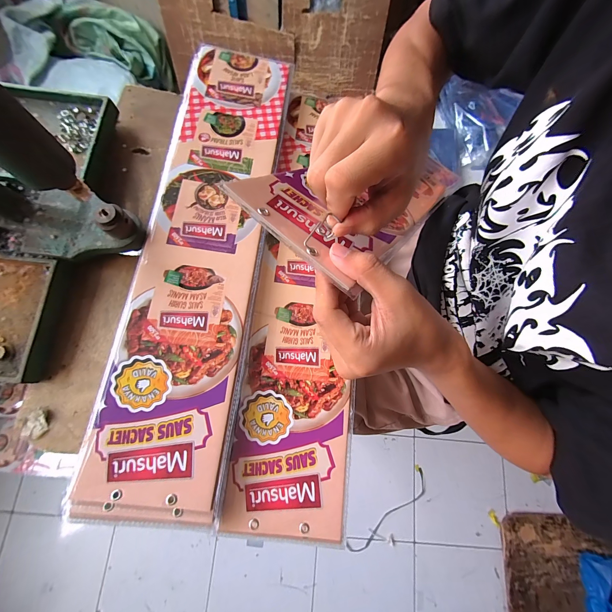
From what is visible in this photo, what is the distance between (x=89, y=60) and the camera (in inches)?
38.22

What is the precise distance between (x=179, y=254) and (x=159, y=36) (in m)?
1.33

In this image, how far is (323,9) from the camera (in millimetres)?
1017

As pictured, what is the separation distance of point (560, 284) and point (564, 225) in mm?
43

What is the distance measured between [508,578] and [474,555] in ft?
0.39

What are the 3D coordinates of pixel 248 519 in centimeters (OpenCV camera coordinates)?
(-5.7, 21.2, 27.1)

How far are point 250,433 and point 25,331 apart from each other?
0.875ft

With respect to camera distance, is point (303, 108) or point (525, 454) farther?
point (303, 108)

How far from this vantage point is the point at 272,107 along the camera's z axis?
0.39m

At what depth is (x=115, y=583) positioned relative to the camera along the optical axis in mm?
867

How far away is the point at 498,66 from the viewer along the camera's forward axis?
0.880 ft

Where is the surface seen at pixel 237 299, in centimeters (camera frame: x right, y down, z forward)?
(-7.8, -0.8, 31.1)

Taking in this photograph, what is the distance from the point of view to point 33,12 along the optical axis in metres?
0.94

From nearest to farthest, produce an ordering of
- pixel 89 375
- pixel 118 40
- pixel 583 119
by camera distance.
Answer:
pixel 583 119 < pixel 89 375 < pixel 118 40

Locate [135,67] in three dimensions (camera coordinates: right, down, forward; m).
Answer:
(-0.656, -0.922, 1.055)

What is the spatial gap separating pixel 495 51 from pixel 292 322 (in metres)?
0.33

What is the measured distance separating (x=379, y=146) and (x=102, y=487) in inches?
14.12

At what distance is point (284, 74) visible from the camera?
0.40 metres

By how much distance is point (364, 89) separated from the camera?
48.90 inches

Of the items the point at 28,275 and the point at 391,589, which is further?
the point at 391,589

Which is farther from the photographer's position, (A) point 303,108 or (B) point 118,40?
(B) point 118,40

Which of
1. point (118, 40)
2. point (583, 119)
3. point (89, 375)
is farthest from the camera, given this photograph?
point (118, 40)

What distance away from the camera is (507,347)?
268mm
